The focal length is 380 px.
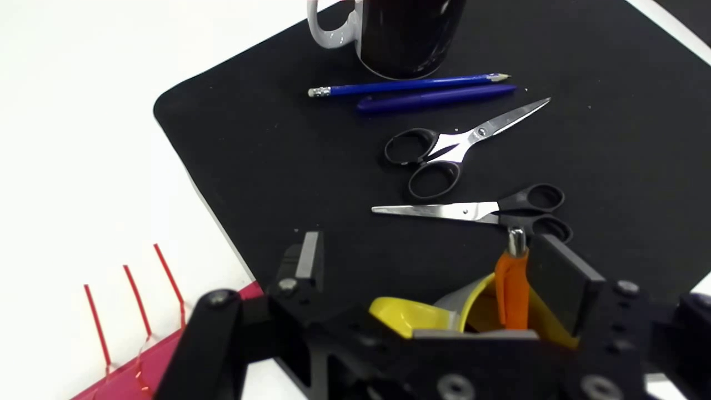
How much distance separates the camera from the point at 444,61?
34.2 cm

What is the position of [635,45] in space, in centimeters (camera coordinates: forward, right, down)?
(35.2, 26.4, -14.3)

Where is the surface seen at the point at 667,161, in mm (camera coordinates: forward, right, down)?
(309, 259, -31)

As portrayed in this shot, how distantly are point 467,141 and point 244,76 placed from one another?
0.199 m

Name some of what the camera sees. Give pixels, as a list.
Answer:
- orange stick (515, 289)

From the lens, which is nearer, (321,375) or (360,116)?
(321,375)

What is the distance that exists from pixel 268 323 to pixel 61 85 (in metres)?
0.342

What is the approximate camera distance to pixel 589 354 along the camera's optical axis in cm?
7.9

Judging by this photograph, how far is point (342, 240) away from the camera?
0.279m

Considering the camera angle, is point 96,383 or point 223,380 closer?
point 223,380

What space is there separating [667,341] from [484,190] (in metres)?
0.195

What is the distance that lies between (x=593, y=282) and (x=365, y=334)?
0.075m

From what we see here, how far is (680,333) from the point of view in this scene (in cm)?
10.5

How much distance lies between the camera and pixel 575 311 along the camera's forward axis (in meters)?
0.121

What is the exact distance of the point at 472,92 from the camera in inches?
12.63

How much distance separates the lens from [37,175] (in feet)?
0.979

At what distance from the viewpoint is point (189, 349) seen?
0.287 ft

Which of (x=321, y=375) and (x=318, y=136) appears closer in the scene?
(x=321, y=375)
